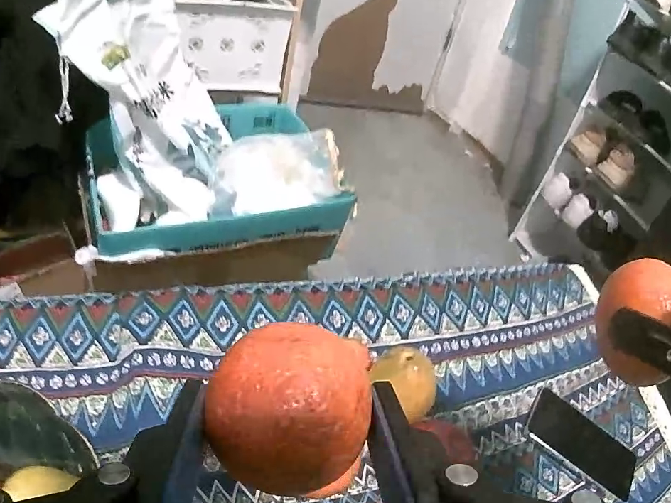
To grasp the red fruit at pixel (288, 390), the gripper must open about 4 cm.
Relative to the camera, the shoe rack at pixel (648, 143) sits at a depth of 77 cm.
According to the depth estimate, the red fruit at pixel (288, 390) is 10 cm from the camera.
